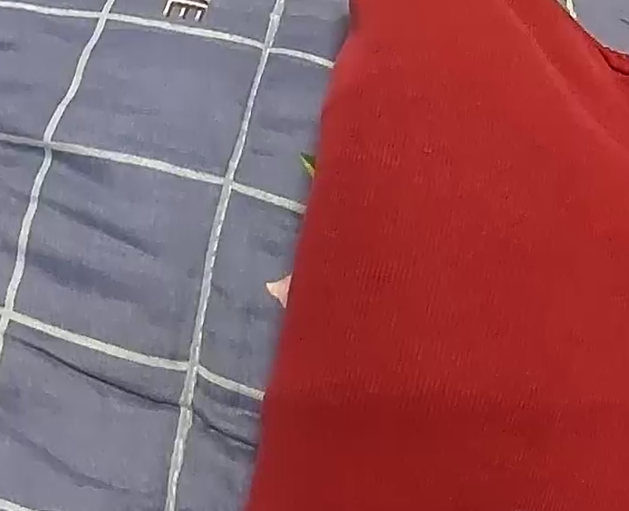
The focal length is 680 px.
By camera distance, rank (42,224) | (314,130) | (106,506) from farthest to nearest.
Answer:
(314,130), (42,224), (106,506)

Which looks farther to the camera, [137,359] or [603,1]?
[603,1]

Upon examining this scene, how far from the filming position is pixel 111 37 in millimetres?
259

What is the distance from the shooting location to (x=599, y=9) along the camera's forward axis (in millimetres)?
302

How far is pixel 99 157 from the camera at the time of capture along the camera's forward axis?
0.24 meters

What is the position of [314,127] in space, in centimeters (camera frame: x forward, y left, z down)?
(25.3, 0.0, -4.9)

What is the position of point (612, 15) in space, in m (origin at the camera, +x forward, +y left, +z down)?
(0.302, -0.148, -0.125)

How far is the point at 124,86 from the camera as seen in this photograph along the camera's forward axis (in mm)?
250

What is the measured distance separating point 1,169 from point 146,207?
0.06 metres

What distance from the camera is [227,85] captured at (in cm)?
25.5

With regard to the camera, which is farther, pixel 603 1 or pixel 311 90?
pixel 603 1

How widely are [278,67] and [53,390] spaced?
5.87 inches

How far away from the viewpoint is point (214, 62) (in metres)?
0.26

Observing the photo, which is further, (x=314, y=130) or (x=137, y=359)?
(x=314, y=130)

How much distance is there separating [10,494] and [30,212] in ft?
0.33

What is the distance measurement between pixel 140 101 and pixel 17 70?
0.185ft

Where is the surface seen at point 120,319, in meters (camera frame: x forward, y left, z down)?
(0.219, 0.065, 0.021)

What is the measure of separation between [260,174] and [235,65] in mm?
51

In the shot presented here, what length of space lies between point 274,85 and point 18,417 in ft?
0.51

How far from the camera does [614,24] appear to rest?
30.0 cm

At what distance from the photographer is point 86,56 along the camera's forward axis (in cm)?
25.4

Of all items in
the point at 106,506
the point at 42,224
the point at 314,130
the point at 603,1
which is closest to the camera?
the point at 106,506

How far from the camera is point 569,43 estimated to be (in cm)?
24.5
